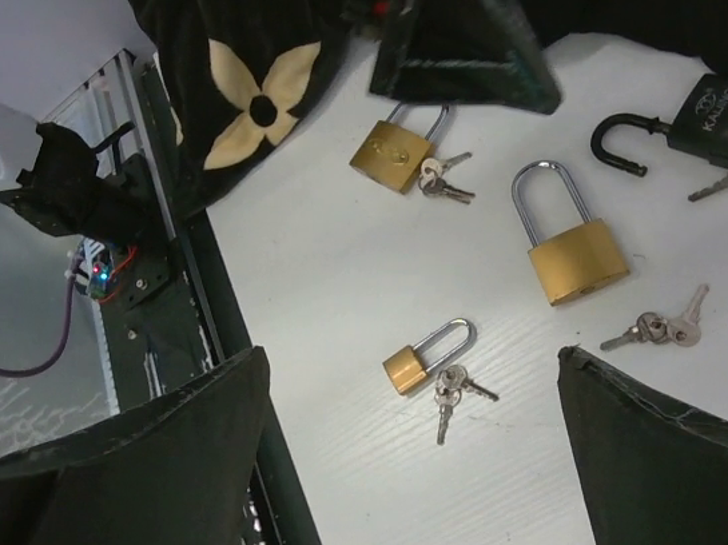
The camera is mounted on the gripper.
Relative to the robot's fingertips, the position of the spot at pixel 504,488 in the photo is lower.
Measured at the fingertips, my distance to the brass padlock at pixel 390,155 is 0.337 m.
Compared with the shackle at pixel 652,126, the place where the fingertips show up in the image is lower.
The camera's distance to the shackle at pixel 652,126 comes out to 0.372 m.
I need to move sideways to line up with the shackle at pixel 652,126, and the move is 0.170 m right.
